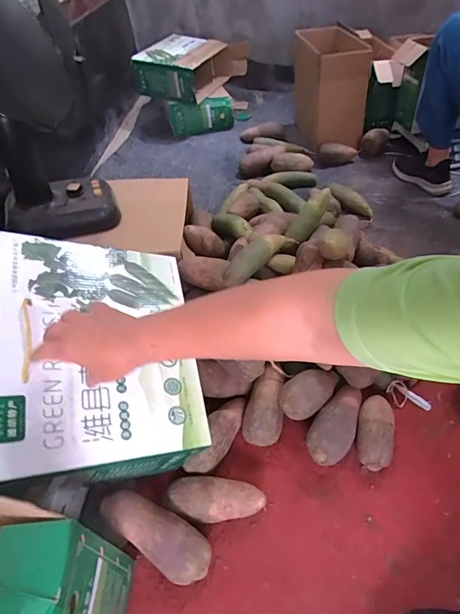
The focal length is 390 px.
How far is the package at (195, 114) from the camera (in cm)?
163.9
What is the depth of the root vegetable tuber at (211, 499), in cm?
63.6
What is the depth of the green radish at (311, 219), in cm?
98.5
